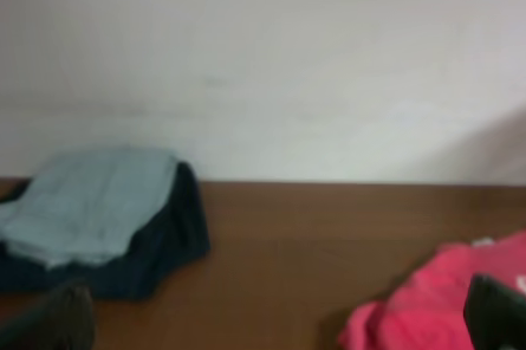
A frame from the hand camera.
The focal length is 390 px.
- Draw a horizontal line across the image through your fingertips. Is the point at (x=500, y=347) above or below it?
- In the image, the point at (x=500, y=347) is below the fingertips.
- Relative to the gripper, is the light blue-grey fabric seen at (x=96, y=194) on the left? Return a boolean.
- True
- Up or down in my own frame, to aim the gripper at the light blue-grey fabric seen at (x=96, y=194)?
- For pointing at the light blue-grey fabric seen at (x=96, y=194), the required vertical shift in the gripper's frame is down.
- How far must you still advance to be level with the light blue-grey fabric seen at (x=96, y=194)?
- The forward distance from the fingertips along the gripper's axis to the light blue-grey fabric seen at (x=96, y=194) is 324 millimetres.
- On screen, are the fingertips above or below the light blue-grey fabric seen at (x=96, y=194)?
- In the image, the fingertips are below the light blue-grey fabric seen at (x=96, y=194).
